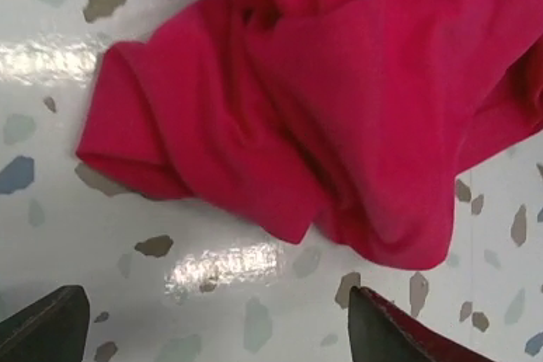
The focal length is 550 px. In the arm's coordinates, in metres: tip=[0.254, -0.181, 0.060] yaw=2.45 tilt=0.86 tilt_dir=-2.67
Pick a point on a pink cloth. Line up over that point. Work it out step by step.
Pink cloth: at (397, 21)
Spot straight below the gripper: (162, 268)
Gap right in the picture ≈ 0.069 m
Gap up in the picture ≈ 0.083 m
Picture right, in the arm's axes = (cos(yaw), sin(yaw)) = (cos(2.45), sin(2.45)) = (-0.770, 0.638)
Picture up, in the arm's axes = (-sin(yaw), cos(yaw)) = (-0.638, -0.770)
Move = gap right * picture right + gap up * picture up = 0.069 * (-0.770, 0.638) + 0.083 * (-0.638, -0.770) = (-0.106, -0.020) m
New position = tip + move = (0.254, -0.181) + (-0.106, -0.020) = (0.148, -0.201) m
Distance to move = sqrt((-0.106)^2 + (-0.020)^2) = 0.108 m
Lined up already (within 0.02 m)? 0.108 >= 0.02, so no
